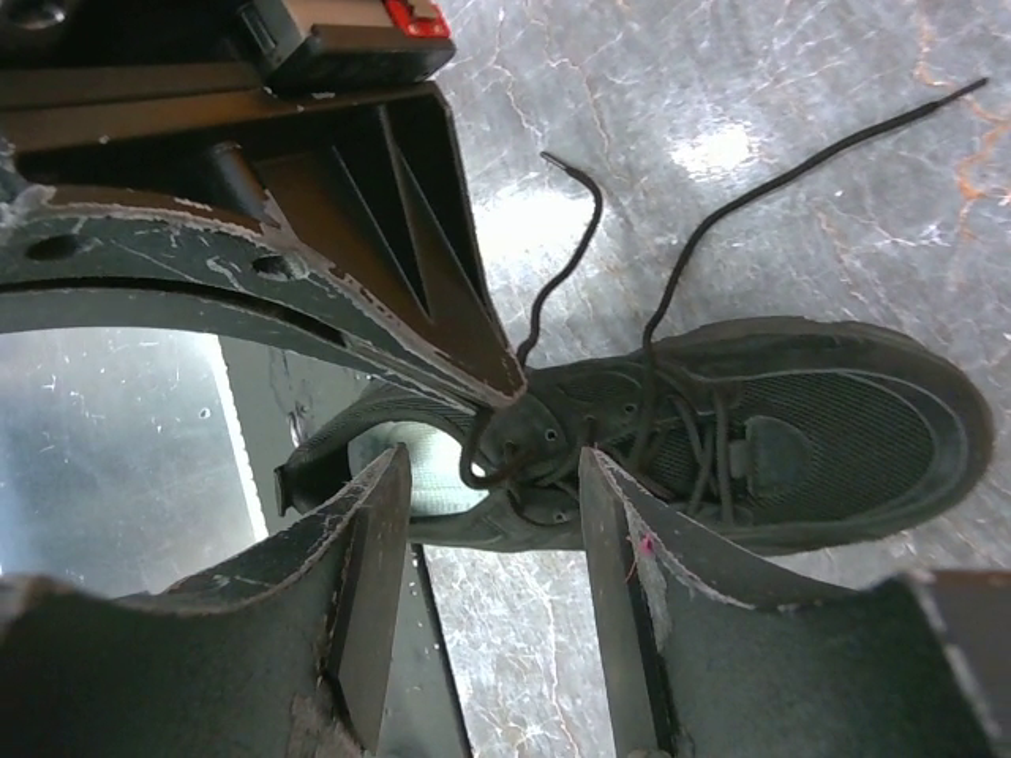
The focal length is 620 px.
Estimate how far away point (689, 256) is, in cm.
28.7
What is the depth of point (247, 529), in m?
0.43
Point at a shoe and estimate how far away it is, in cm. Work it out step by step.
Position in the image: (806, 435)
Edges: (485, 431), (992, 440)
Size in pixels = sqrt((992 - 485)^2 + (440 - 431)^2) = 507 px
True size ≈ 17.2 cm
Depth = focal length * true size / size in pixels = 620 * 17.2 / 507 = 21.0 cm
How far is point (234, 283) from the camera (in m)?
0.11
